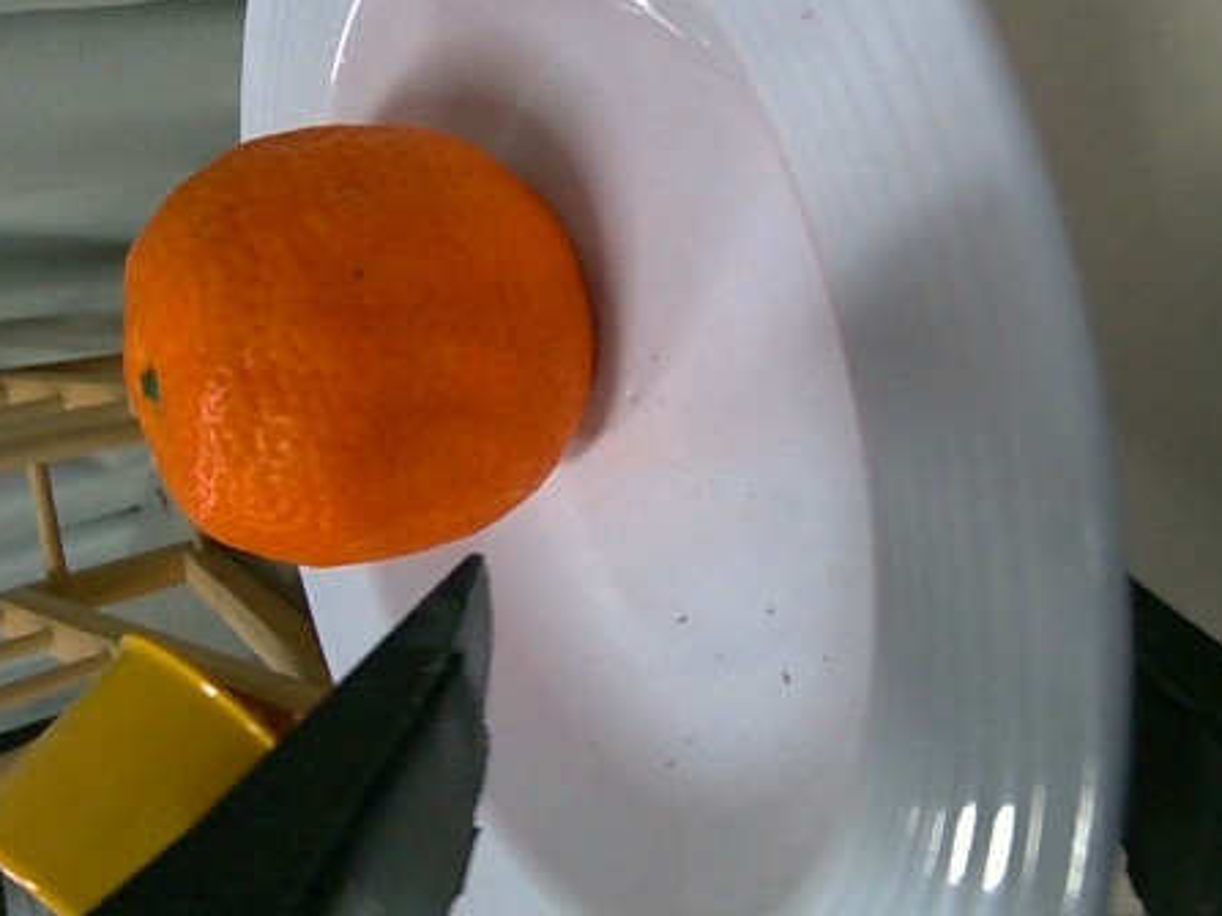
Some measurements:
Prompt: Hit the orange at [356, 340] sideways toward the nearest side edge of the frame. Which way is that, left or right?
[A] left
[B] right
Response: [A] left

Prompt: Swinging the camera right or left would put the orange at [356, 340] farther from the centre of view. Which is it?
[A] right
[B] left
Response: [A] right

